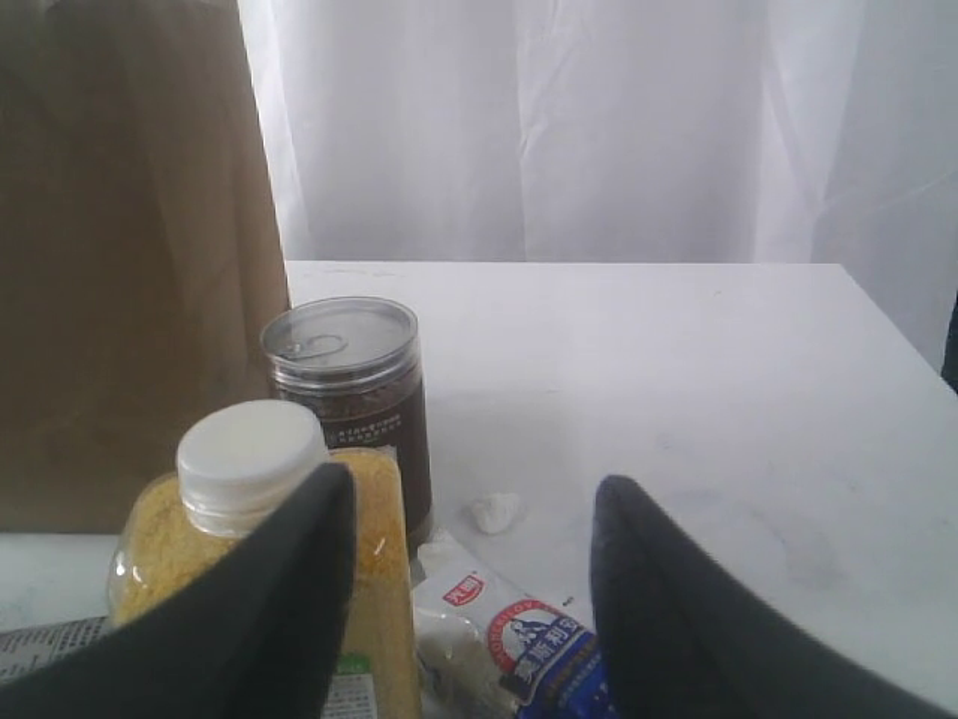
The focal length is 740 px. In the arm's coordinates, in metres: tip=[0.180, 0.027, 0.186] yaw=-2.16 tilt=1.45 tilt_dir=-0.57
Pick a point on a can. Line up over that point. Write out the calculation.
Can: at (349, 397)
Spot straight below the gripper: below the image
Error right in the image ≈ -0.063 m
Error up in the image ≈ 0.183 m
Image right, in the arm's axes = (cos(yaw), sin(yaw)) = (cos(-2.16), sin(-2.16)) = (-0.556, -0.831)
Image up, in the arm's axes = (-sin(yaw), cos(yaw)) = (0.831, -0.556)
Move = error right * image right + error up * image up = -0.063 * (-0.556, -0.831) + 0.183 * (0.831, -0.556) = (0.187, -0.049) m
Goal = tip + move = (0.180, 0.027) + (0.187, -0.049) = (0.367, -0.022) m
Distance to move = sqrt(0.187^2 + (-0.049)^2) = 0.193 m
Lined up already (within 0.02 m)? 0.193 >= 0.02, so no
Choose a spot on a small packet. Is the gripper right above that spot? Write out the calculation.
Small packet: at (517, 646)
Spot straight below the gripper: below the image
Error right in the image ≈ 0.002 m
Error up in the image ≈ 0.099 m
Image right, in the arm's axes = (cos(yaw), sin(yaw)) = (cos(-2.16), sin(-2.16)) = (-0.556, -0.831)
Image up, in the arm's axes = (-sin(yaw), cos(yaw)) = (0.831, -0.556)
Move = error right * image right + error up * image up = 0.002 * (-0.556, -0.831) + 0.099 * (0.831, -0.556) = (0.081, -0.057) m
Goal = tip + move = (0.180, 0.027) + (0.081, -0.057) = (0.261, -0.030) m
Distance to move = sqrt(0.081^2 + (-0.057)^2) = 0.099 m
Lined up (within 0.02 m)? 0.099 >= 0.02, so no
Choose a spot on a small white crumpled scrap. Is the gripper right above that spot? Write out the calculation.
Small white crumpled scrap: at (497, 511)
Spot straight below the gripper: below the image
Error right in the image ≈ -0.005 m
Error up in the image ≈ 0.223 m
Image right, in the arm's axes = (cos(yaw), sin(yaw)) = (cos(-2.16), sin(-2.16)) = (-0.556, -0.831)
Image up, in the arm's axes = (-sin(yaw), cos(yaw)) = (0.831, -0.556)
Move = error right * image right + error up * image up = -0.005 * (-0.556, -0.831) + 0.223 * (0.831, -0.556) = (0.188, -0.120) m
Goal = tip + move = (0.180, 0.027) + (0.188, -0.120) = (0.368, -0.093) m
Distance to move = sqrt(0.188^2 + (-0.120)^2) = 0.223 m
Lined up (within 0.02 m)? 0.223 >= 0.02, so no
